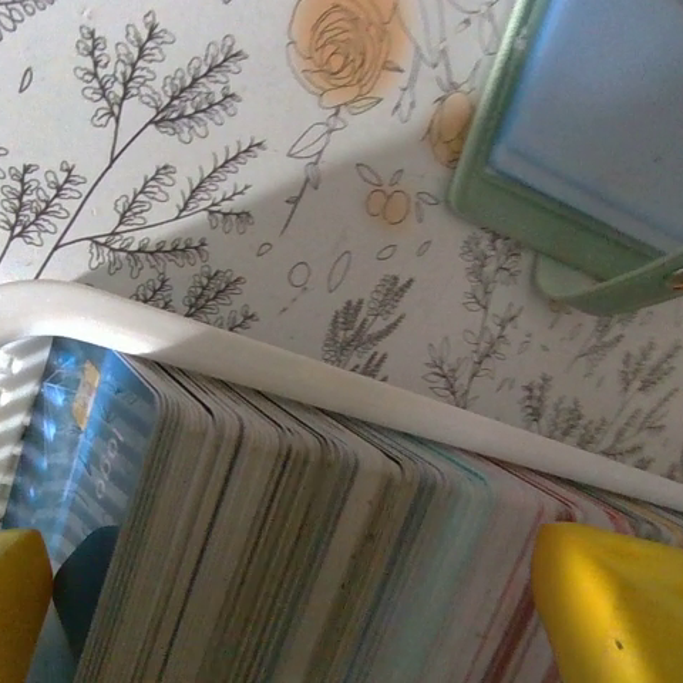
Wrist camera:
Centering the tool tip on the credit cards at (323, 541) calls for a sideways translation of 5 millimetres to the right.
